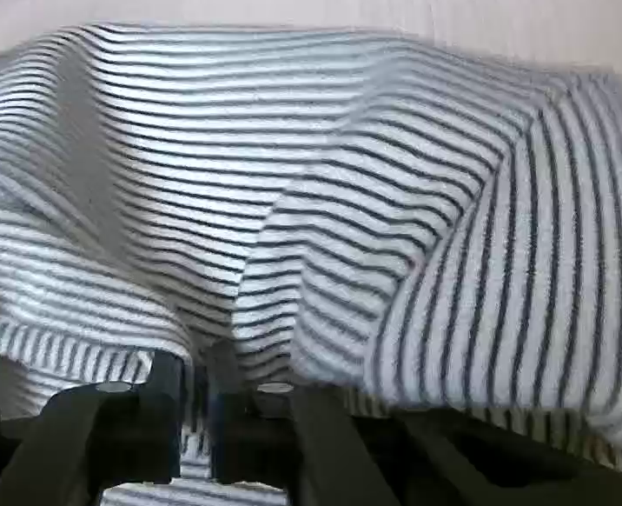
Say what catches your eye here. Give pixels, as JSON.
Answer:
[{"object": "striped shirt", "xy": [270, 207]}]

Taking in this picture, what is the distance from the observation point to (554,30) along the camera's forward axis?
24.0 centimetres

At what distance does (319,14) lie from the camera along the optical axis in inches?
10.77

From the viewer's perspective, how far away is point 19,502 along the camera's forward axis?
2.40 inches

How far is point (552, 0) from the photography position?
24.9 centimetres

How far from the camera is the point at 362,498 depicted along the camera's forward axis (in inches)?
2.69
